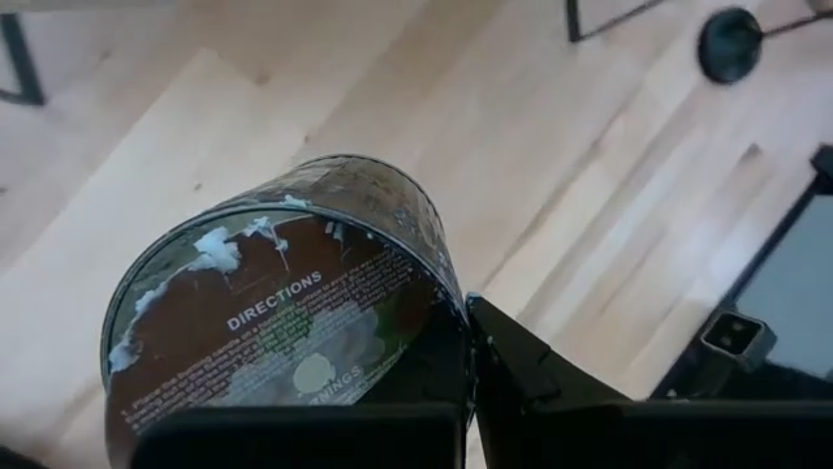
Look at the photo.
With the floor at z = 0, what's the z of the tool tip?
9.2 inches
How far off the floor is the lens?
13.1 inches
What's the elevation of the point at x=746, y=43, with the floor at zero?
0.6 inches
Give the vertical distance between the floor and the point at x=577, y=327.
0.0 inches
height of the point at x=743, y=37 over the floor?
0.6 inches
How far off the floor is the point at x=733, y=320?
0.9 inches
